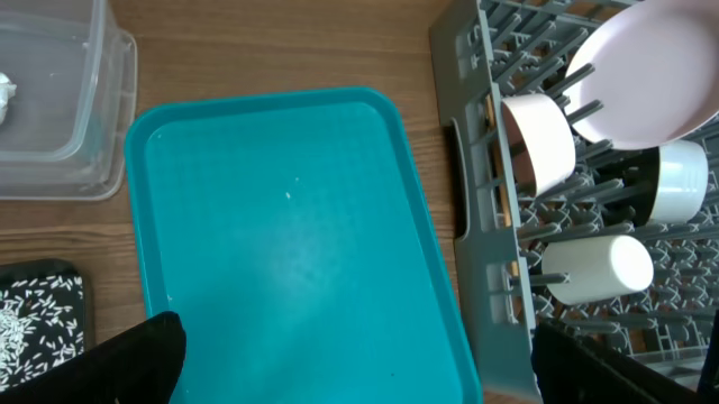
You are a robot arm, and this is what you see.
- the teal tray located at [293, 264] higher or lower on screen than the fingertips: Higher.
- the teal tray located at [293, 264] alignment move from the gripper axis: 0.07 metres left, then 0.16 metres down.
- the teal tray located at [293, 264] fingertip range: 0.30 metres.
